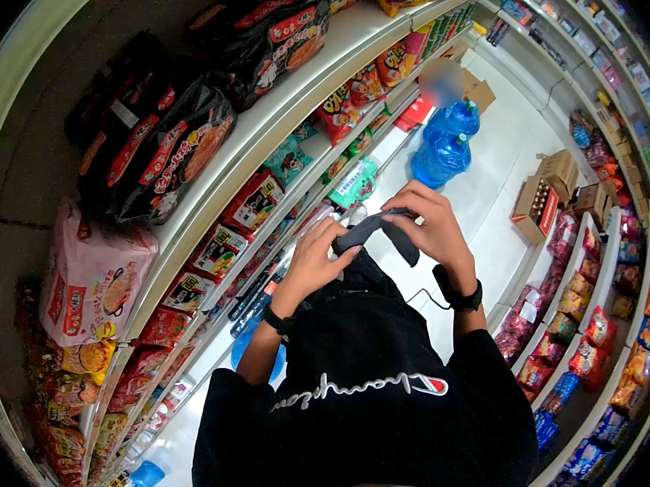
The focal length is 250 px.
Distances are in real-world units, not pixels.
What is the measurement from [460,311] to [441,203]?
0.570 ft

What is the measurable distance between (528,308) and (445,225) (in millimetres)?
1199

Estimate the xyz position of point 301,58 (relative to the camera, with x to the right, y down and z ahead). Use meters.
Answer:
(-0.035, -0.287, 0.306)

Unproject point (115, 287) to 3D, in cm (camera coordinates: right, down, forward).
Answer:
(-28.5, 6.1, 24.5)

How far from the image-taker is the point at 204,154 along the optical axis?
0.301 m

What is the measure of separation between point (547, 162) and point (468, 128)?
2.674 ft

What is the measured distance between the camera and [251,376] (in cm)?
37.3

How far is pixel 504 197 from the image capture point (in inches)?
48.95

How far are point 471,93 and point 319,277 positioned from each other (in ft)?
4.743

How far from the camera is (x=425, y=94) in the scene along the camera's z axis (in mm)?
1091

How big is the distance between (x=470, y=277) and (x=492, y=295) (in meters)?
1.410

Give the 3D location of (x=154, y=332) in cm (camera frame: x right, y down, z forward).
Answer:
(-47.4, 25.0, 54.4)

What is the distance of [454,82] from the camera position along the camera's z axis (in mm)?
1046

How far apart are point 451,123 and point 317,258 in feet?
3.475

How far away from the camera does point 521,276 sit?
3.632 feet

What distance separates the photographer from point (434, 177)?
112.8 cm

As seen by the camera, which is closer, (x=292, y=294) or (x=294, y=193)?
(x=292, y=294)

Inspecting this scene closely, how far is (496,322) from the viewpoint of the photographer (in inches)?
43.17

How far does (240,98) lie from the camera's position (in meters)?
0.293
